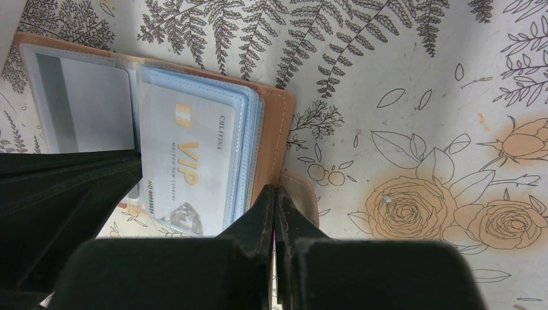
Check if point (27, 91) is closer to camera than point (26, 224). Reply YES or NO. NO
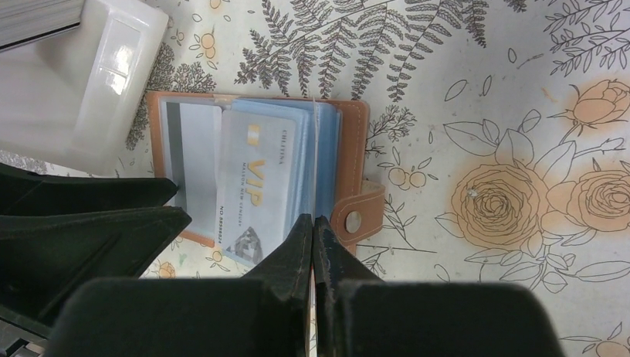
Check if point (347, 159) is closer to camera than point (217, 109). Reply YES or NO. YES
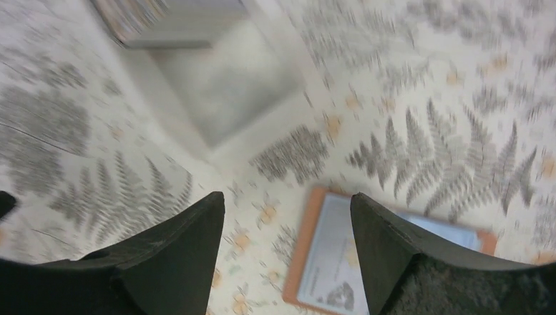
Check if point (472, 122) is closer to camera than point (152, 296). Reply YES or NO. NO
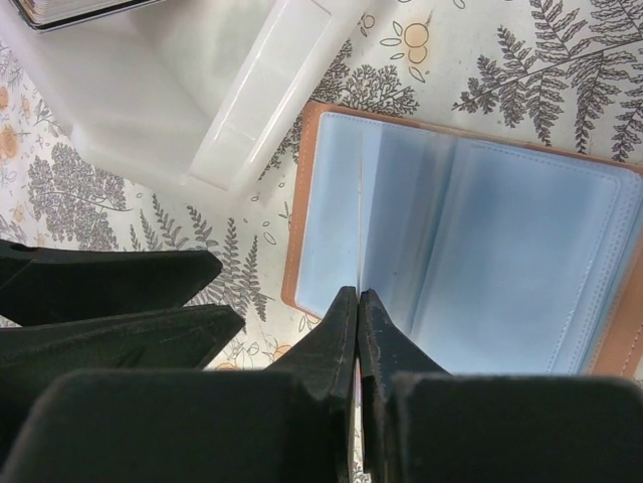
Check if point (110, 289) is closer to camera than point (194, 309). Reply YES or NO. NO
